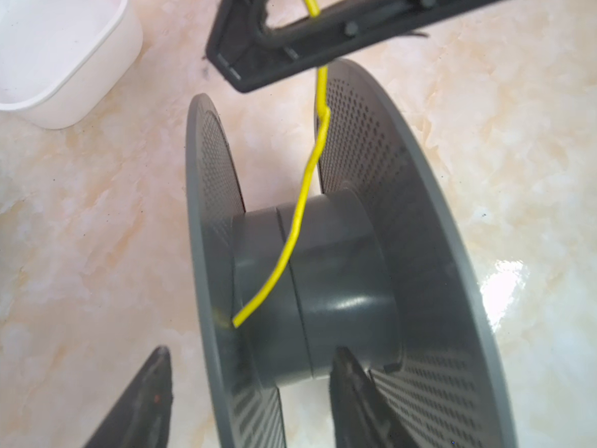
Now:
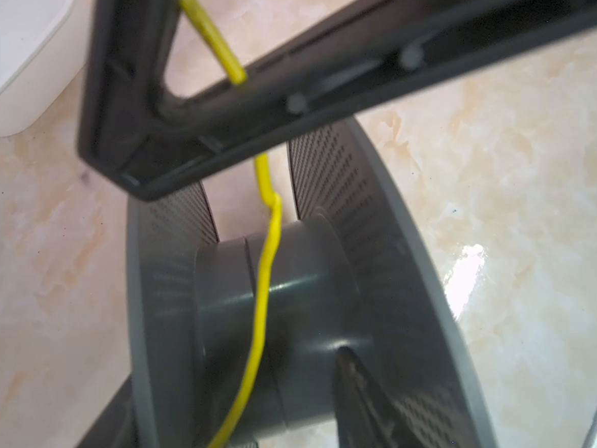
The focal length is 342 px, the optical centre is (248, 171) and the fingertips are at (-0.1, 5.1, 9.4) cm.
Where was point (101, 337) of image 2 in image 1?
[137, 315]
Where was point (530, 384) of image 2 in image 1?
[559, 391]
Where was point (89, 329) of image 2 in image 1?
[127, 307]
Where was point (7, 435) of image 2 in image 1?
[50, 399]
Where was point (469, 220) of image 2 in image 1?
[499, 225]
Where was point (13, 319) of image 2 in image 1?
[60, 294]
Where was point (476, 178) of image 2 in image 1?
[507, 184]
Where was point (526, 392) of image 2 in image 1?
[554, 399]
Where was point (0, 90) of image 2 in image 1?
[60, 86]
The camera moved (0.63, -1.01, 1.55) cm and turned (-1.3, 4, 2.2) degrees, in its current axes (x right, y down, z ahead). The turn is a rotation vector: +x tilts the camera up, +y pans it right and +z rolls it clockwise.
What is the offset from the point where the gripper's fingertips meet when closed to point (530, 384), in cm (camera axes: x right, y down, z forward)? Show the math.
Match in image 1: (559, 391)
Lens distortion: small
Without the rotation = (559, 391) rotated by (1.3, -4, -2.2) degrees = (522, 357)
Shift in y = 357 - 384 = -27 px
Pixels from centre = 357 - 171 = 186 px
Depth = (focal length · move down - pixels from centre · move ahead) / shift = (342 · (-1.01) - 186 · 1.55) / (-27) = (-345.42 - 288.3) / (-27) = -633.72 / (-27) = 23.5 cm
Right of the camera ≈ 19.5 cm
Down from the camera ≈ 13.8 cm
Offset = (right, down, depth) - fingertips = (19.5, 13.8, 23.5) - (-0.1, 5.1, 9.4) = (19.6, 8.7, 14.1) cm
Between the fingers? no
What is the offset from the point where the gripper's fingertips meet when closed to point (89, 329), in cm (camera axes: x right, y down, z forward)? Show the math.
Match in image 1: (127, 307)
Lens distortion: small
Without the rotation = (127, 307) rotated by (1.3, -4, -2.2) degrees = (106, 307)
Shift in y = 307 - 329 = -22 px
Pixels from centre = 307 - 171 = 136 px
Depth = (focal length · move down - pixels from centre · move ahead) / shift = (342 · (-1.01) - 136 · 1.55) / (-22) = (-345.42 - 210.8) / (-22) = -556.22 / (-22) = 25.3 cm
Right of the camera ≈ -11.7 cm
Down from the camera ≈ 10.9 cm
Offset = (right, down, depth) - fingertips = (-11.7, 10.9, 25.3) - (-0.1, 5.1, 9.4) = (-11.6, 5.8, 15.9) cm
Between the fingers? no
